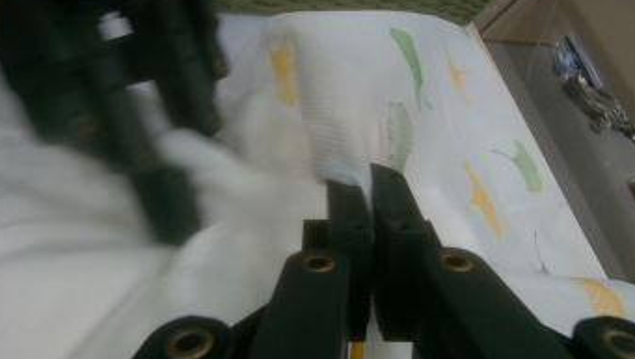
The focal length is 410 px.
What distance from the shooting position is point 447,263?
72mm

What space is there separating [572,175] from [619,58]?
0.45 m

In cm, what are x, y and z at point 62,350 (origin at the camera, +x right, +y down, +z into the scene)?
(-11.3, 7.6, 18.1)

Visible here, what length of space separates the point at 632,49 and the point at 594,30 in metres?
0.13

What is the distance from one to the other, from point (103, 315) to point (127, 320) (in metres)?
0.01

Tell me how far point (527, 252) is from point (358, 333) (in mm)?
336

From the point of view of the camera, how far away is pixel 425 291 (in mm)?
69

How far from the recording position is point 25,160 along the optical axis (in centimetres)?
21.9

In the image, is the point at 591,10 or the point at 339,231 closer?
the point at 339,231

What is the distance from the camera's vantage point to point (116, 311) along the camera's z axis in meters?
0.19

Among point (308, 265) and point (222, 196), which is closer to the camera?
point (308, 265)

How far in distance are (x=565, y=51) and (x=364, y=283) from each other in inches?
79.36

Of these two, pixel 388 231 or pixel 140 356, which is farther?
pixel 388 231

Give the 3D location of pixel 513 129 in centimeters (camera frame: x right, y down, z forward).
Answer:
(20.6, -5.3, 42.2)

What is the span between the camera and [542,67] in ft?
5.51

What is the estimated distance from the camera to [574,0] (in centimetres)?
126.7

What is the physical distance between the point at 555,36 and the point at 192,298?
76.37 inches

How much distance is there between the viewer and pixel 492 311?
58mm

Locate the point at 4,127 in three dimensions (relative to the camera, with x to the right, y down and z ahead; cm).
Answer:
(-17.3, -2.9, 22.4)

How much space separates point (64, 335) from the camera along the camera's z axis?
18.4 centimetres

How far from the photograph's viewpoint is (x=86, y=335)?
18.5 cm

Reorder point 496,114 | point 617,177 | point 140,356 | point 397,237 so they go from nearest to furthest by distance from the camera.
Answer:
point 140,356 → point 397,237 → point 496,114 → point 617,177

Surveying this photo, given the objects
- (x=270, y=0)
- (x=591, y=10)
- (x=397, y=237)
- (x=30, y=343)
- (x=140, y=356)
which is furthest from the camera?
(x=591, y=10)
